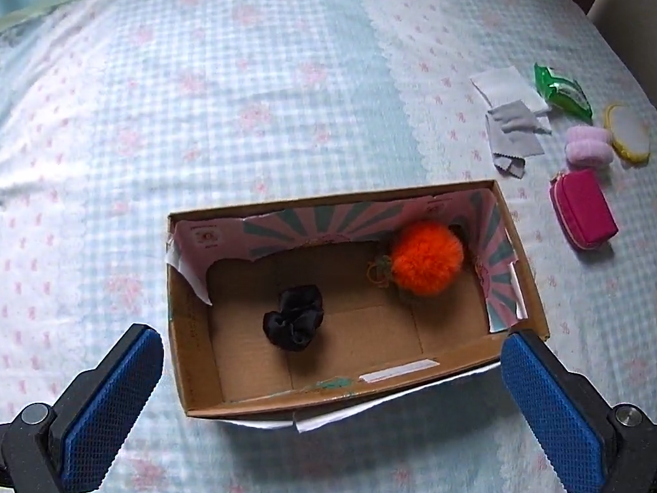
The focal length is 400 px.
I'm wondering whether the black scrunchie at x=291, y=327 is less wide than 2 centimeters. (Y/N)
N

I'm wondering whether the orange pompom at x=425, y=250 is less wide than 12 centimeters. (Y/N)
Y

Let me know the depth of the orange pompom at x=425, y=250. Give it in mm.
Depth: 376 millimeters.

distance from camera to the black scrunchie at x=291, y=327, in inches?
It's roughly 14.3 inches from the lens.

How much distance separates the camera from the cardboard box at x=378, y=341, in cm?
About 40.3 centimeters from the camera.

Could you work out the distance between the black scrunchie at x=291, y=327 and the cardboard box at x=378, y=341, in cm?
9.8 centimeters

